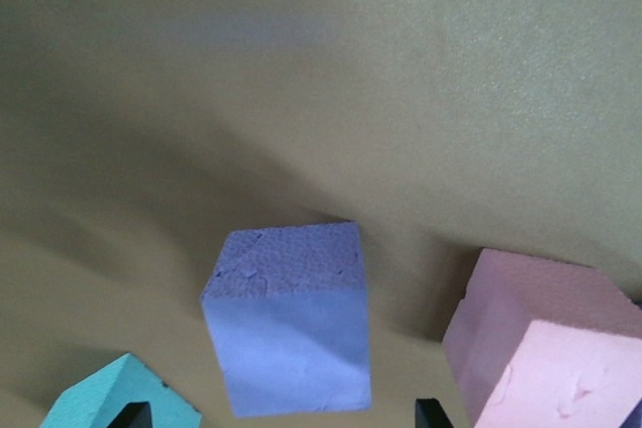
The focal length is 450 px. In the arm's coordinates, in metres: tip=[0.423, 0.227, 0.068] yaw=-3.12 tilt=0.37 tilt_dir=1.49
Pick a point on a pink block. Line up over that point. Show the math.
Pink block: at (553, 358)
Spot straight below the gripper: (287, 378)
Error right in the picture ≈ 0.102 m
Error up in the picture ≈ 0.011 m
Picture right, in the arm's axes = (cos(yaw), sin(yaw)) = (cos(-3.12), sin(-3.12)) = (-1.000, -0.022)
Picture up, in the arm's axes = (-sin(yaw), cos(yaw)) = (0.022, -1.000)
Move = error right × picture right + error up × picture up = 0.102 × (-1.000, -0.022) + 0.011 × (0.022, -1.000) = (-0.102, -0.013) m
New position = tip + move = (0.423, 0.227) + (-0.102, -0.013) = (0.321, 0.214) m
Length of the move = √((-0.102)² + (-0.013)²) = 0.103 m
Lined up before the move (within 0.02 m)? 0.103 ≥ 0.02, so no
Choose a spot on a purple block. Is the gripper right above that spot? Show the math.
Purple block: at (289, 323)
Spot straight below the gripper: (287, 378)
Error right in the picture ≈ 0.002 m
Error up in the picture ≈ 0.027 m
Picture right, in the arm's axes = (cos(yaw), sin(yaw)) = (cos(-3.12), sin(-3.12)) = (-1.000, -0.022)
Picture up, in the arm's axes = (-sin(yaw), cos(yaw)) = (0.022, -1.000)
Move = error right × picture right + error up × picture up = 0.002 × (-1.000, -0.022) + 0.027 × (0.022, -1.000) = (-0.001, -0.027) m
New position = tip + move = (0.423, 0.227) + (-0.001, -0.027) = (0.422, 0.200) m
Length of the move = √((-0.001)² + (-0.027)²) = 0.027 m
Lined up (within 0.02 m)? 0.027 ≥ 0.02, so no
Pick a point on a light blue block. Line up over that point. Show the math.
Light blue block: at (88, 412)
Spot straight below the gripper: (287, 378)
Error right in the picture ≈ -0.101 m
Error up in the picture ≈ -0.045 m
Picture right, in the arm's axes = (cos(yaw), sin(yaw)) = (cos(-3.12), sin(-3.12)) = (-1.000, -0.022)
Picture up, in the arm's axes = (-sin(yaw), cos(yaw)) = (0.022, -1.000)
Move = error right × picture right + error up × picture up = -0.101 × (-1.000, -0.022) + (-0.045) × (0.022, -1.000) = (0.100, 0.047) m
New position = tip + move = (0.423, 0.227) + (0.100, 0.047) = (0.523, 0.274) m
Length of the move = √(0.100² + 0.047²) = 0.110 m
Lined up before the move (within 0.02 m)? 0.110 ≥ 0.02, so no
